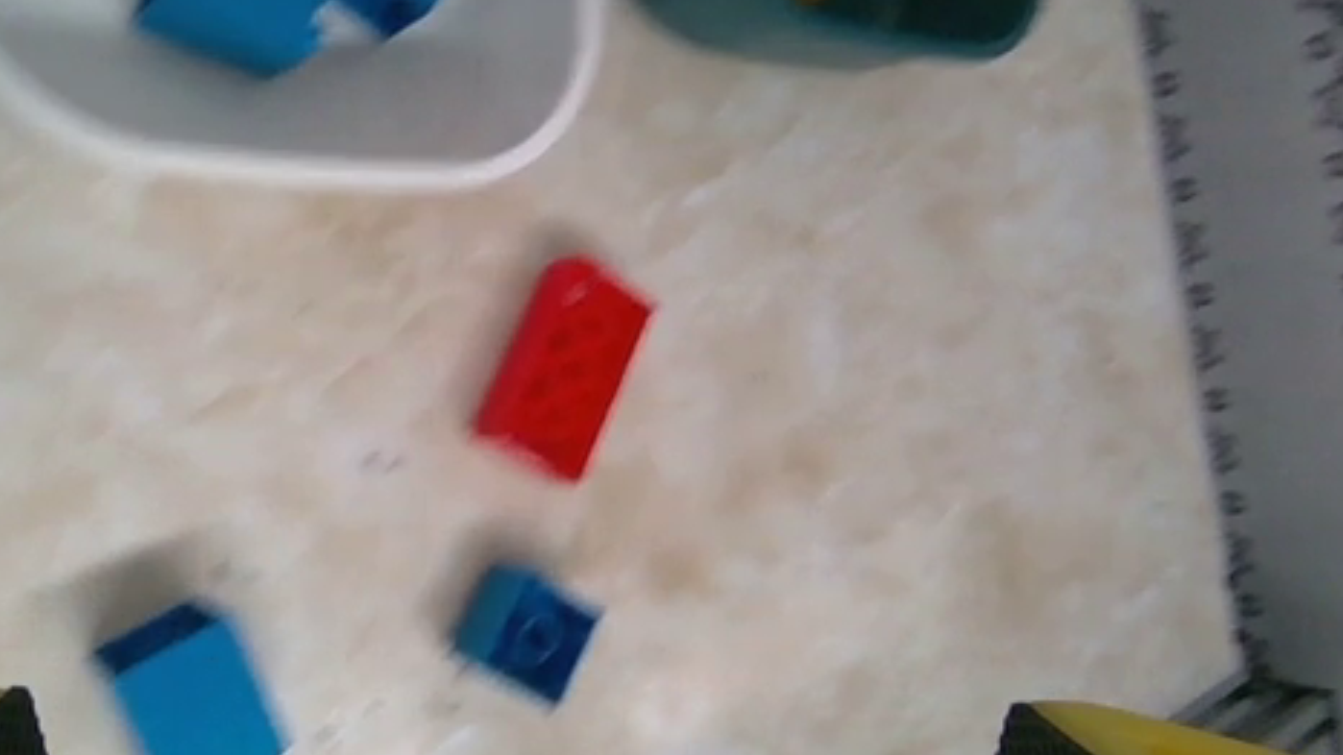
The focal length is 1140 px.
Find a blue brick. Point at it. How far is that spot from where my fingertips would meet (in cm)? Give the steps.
Where the fingertips would meet: at (521, 752), depth ≈ 9.4 cm
Blue brick: at (180, 672), depth ≈ 27.0 cm
Ahead = object depth − fingertip depth = 27.0 − 9.4 = 17.6 cm
Right of the fingertips ≈ -8.0 cm
Down from the fingertips ≈ 4.6 cm
Total distance = √(ahead² + right² + down²) = √(17.6² + (-8.0)² + 4.6²) = 19.9 cm
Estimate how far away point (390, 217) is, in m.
0.339
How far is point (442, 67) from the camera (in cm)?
34.0
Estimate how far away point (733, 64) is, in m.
0.414
